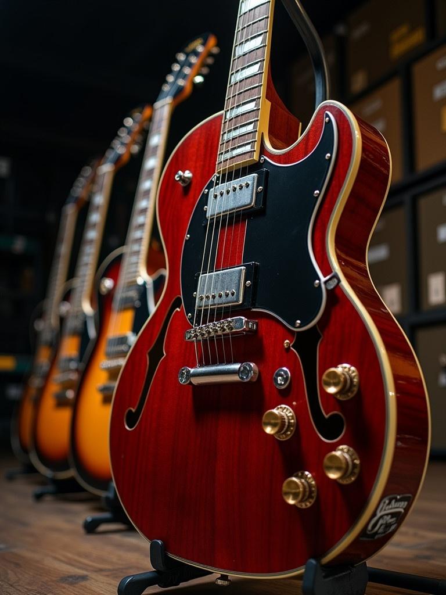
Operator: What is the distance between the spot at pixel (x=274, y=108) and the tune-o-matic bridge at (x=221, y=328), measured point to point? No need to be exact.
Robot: about 1 foot
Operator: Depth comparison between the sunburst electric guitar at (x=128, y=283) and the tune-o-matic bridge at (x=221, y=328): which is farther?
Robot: the sunburst electric guitar
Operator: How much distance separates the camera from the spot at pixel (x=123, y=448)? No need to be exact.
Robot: about 4 feet
